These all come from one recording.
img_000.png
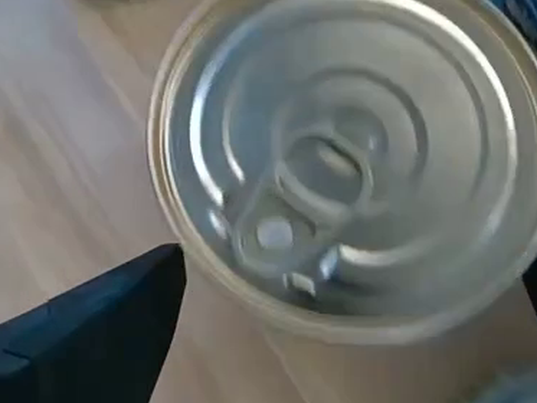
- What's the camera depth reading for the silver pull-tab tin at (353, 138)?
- around 10.2 cm
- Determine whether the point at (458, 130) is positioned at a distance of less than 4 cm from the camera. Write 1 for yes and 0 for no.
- 0
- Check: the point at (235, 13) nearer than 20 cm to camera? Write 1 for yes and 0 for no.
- 1
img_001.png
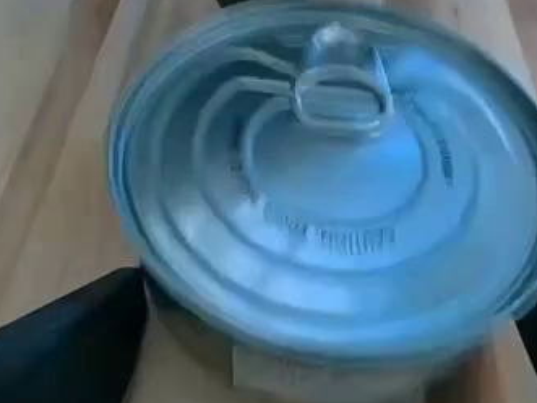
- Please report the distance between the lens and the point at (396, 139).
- around 9.6 cm
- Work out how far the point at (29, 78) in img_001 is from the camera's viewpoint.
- around 15.3 cm
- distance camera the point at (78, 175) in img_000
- around 24.2 cm
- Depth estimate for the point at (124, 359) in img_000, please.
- around 8.4 cm
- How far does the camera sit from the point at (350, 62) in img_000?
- around 10.1 cm
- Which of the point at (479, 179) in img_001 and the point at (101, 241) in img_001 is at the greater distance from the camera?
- the point at (101, 241) in img_001
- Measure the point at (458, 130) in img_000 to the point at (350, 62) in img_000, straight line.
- around 2.8 cm
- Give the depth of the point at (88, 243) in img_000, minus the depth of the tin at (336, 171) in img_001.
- 14.2 cm
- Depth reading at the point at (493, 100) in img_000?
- around 9.8 cm
